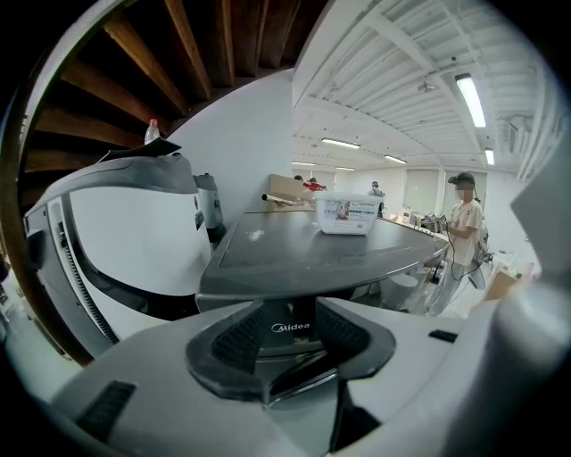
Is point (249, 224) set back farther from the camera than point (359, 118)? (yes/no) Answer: No
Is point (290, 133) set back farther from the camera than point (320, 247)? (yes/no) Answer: Yes
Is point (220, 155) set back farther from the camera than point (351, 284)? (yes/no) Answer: Yes
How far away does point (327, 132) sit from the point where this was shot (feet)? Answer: 9.8 feet
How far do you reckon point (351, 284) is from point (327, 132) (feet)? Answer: 13.1 feet
